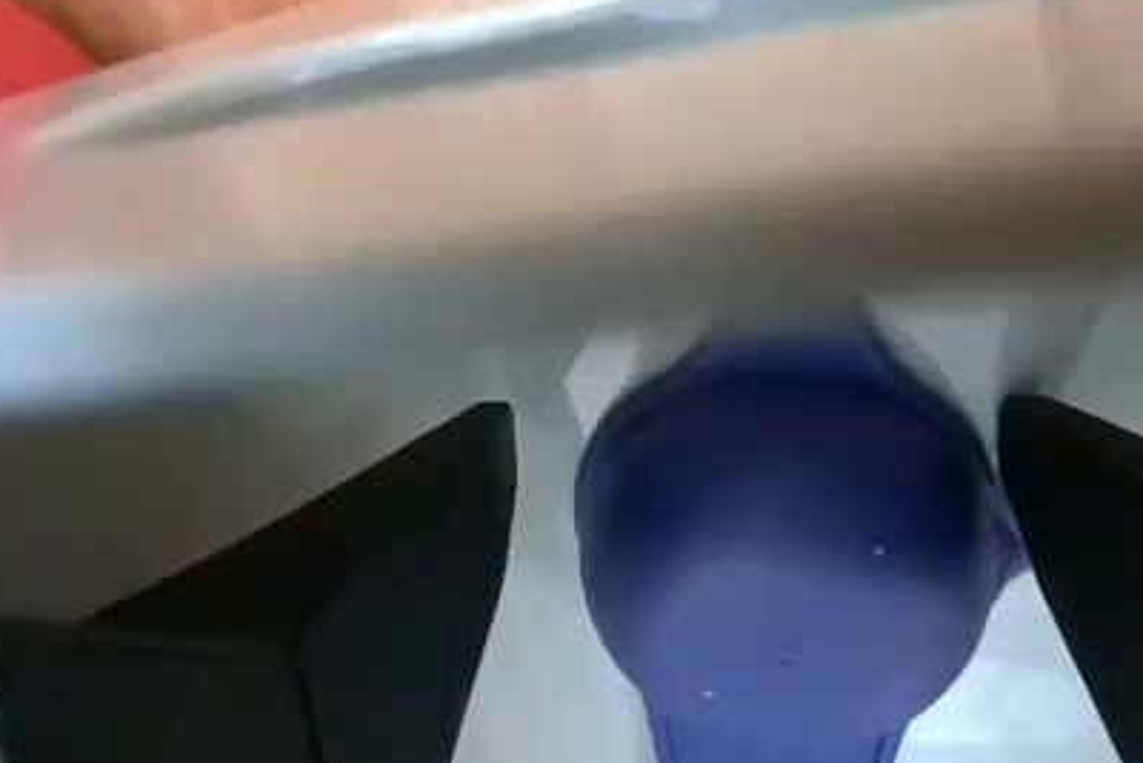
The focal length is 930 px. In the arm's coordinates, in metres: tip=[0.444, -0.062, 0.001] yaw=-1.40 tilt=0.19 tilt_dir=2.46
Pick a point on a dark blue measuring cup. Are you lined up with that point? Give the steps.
Dark blue measuring cup: at (787, 541)
Where the gripper would land: (759, 439)
Gap right in the image ≈ 0.003 m
Gap up in the image ≈ 0.002 m
Image right, in the arm's axes = (cos(yaw), sin(yaw)) = (cos(-1.40), sin(-1.40)) = (0.170, -0.985)
Image up, in the arm's axes = (-sin(yaw), cos(yaw)) = (0.985, 0.170)
Move = gap right * image right + gap up * image up = 0.003 * (0.170, -0.985) + 0.002 * (0.985, 0.170) = (0.002, -0.003) m
New position = tip + move = (0.444, -0.062) + (0.002, -0.003) = (0.446, -0.065) m
Length of the move = sqrt(0.002^2 + (-0.003)^2) = 0.004 m
Lined up (within 0.02 m)? 0.004 < 0.02, so yes
